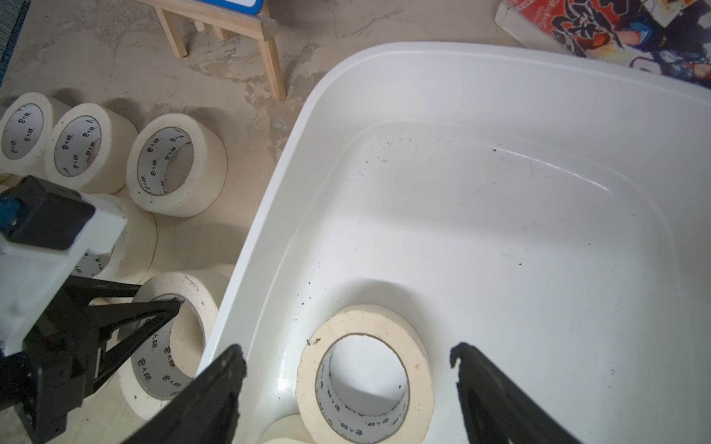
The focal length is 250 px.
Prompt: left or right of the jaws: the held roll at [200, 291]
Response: left

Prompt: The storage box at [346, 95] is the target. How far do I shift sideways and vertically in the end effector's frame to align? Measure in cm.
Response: 0.7 cm to the left, then 8.0 cm up

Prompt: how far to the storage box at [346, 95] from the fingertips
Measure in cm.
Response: roughly 21.7 cm

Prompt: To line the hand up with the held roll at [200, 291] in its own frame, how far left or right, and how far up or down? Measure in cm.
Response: 13.7 cm to the left, then 6.6 cm down

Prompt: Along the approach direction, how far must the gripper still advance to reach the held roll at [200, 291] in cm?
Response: roughly 11.0 cm

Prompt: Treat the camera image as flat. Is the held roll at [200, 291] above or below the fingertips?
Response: above

